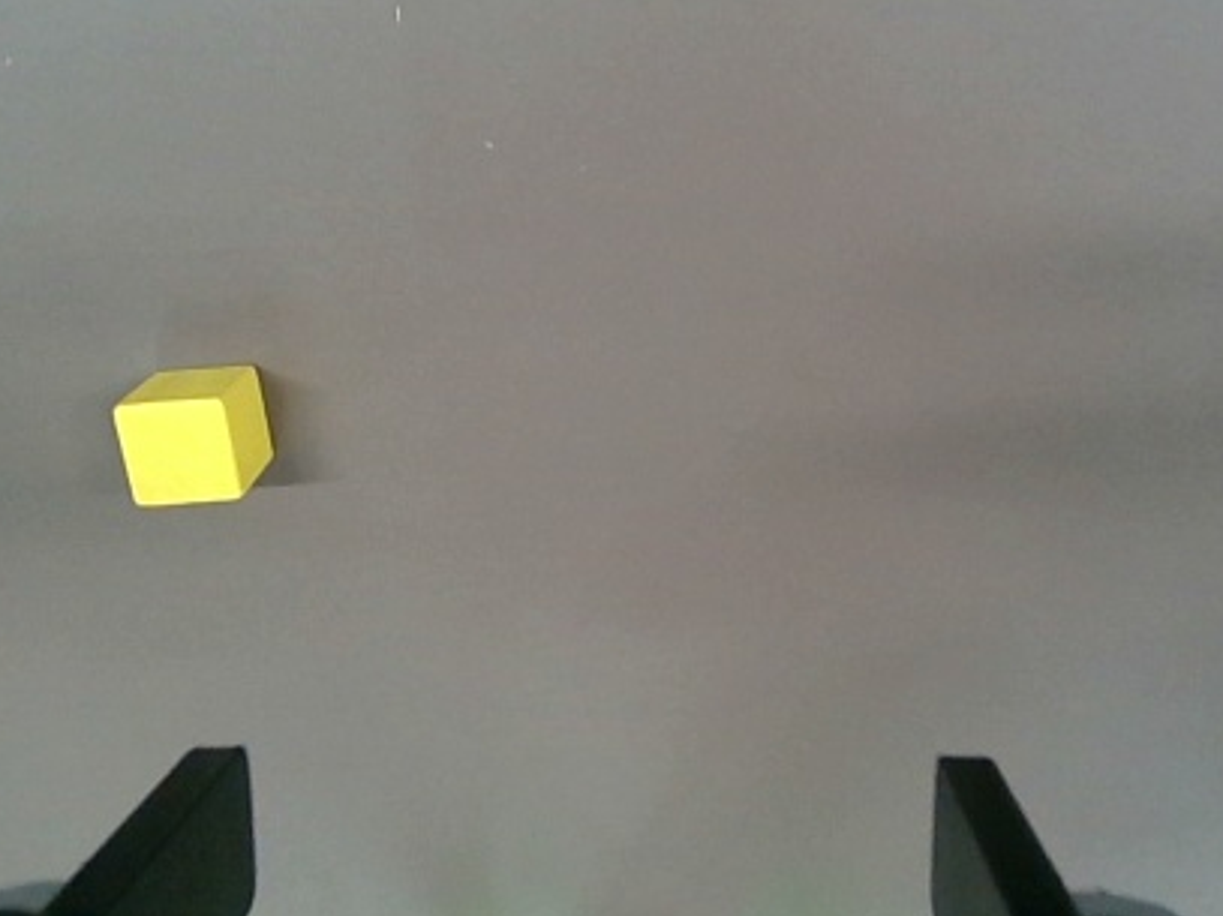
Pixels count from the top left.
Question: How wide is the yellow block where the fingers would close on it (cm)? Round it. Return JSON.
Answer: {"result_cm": 6}

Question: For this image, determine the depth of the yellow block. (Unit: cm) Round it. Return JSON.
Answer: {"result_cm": 50}

